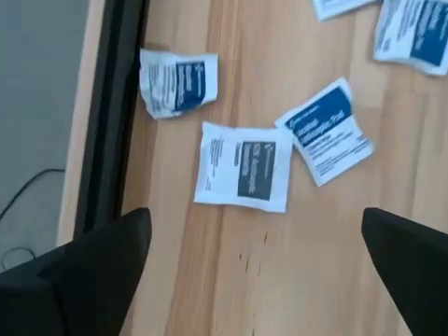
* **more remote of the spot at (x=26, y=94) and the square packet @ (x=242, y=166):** spot at (x=26, y=94)
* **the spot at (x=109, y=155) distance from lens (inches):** 7.1
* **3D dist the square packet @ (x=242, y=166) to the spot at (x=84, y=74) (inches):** 4.6
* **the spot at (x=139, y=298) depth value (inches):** 7.6
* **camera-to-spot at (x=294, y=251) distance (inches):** 7.3
